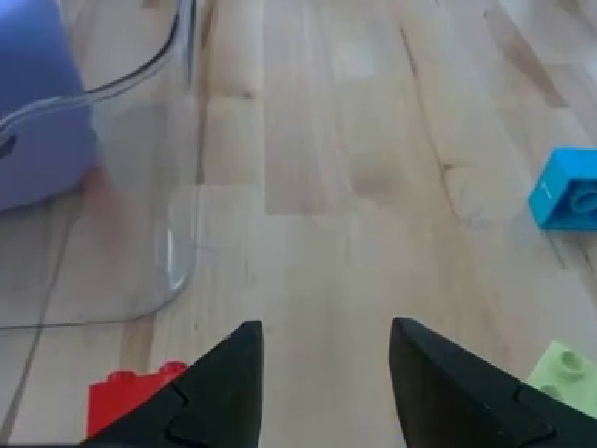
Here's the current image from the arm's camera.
Hauling the red block at (x=128, y=388) over to the blue block at (x=591, y=176), which side of the red block at (x=128, y=388) is the trailing side, right or left?
Options: left | right
=> left
Starting your eye at the red block at (x=128, y=388) in the image and moving it to the blue block at (x=591, y=176), does your gaze move left or right?
Options: left | right
=> right
From the wrist camera's view, which side of the green block at (x=566, y=377) faces toward the gripper: left or right?
Options: left | right
=> left
If I flick the green block at (x=566, y=377) sideways toward whichever left-or-right border of the image is closest, does it go right or left?
Options: left | right
=> right
